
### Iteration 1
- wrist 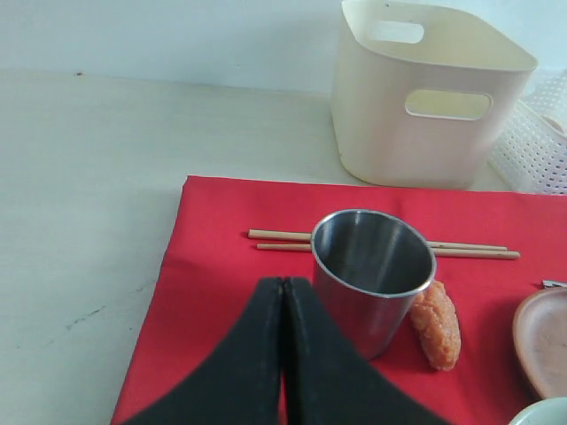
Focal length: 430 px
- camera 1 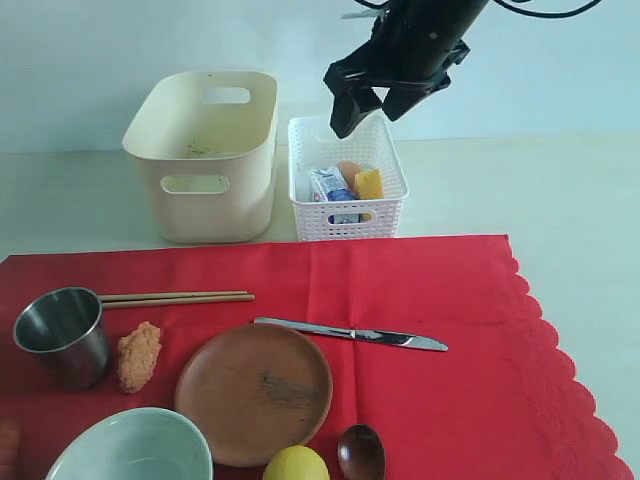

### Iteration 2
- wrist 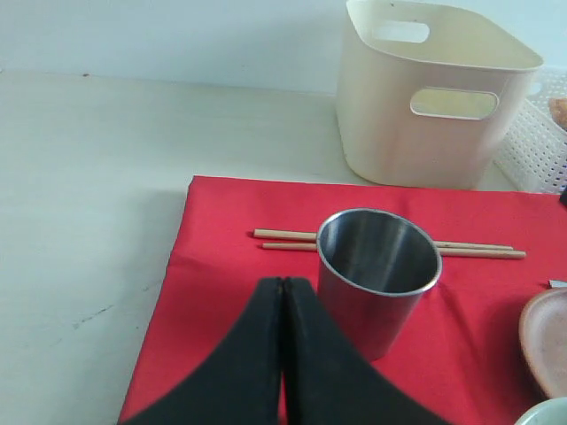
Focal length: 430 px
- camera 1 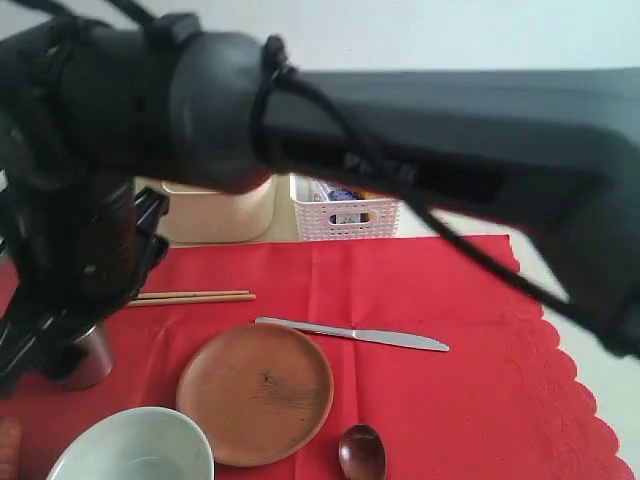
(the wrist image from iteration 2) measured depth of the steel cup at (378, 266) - 313 mm
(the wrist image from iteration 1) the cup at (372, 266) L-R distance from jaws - Right 64 mm
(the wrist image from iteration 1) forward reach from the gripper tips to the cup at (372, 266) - 177 mm
